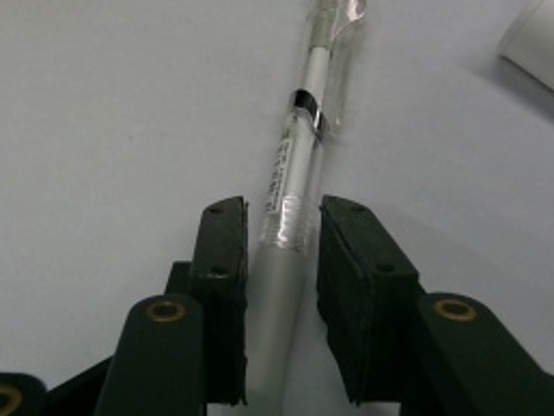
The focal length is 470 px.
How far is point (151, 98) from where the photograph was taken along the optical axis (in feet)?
0.435

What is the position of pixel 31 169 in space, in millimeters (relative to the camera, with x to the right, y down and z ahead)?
(-68, -11, 124)

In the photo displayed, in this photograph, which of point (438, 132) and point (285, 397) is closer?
point (285, 397)

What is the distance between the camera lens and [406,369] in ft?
0.239

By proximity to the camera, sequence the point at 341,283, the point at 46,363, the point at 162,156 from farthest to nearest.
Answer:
the point at 162,156 > the point at 46,363 > the point at 341,283

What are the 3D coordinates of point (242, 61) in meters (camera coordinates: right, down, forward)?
(-0.010, -0.043, 0.137)

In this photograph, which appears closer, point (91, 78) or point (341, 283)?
point (341, 283)

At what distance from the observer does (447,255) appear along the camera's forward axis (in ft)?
0.379

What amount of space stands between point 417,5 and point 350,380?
117 mm

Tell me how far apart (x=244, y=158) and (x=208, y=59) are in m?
0.035

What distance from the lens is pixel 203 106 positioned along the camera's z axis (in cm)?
13.1

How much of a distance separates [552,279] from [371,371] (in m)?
0.064

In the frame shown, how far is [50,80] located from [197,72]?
0.145 ft

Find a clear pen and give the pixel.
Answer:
(302, 149)

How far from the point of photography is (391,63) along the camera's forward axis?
0.449ft

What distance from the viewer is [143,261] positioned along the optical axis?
0.114m

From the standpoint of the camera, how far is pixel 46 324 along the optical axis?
0.108 metres

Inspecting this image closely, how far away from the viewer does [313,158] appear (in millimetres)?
122
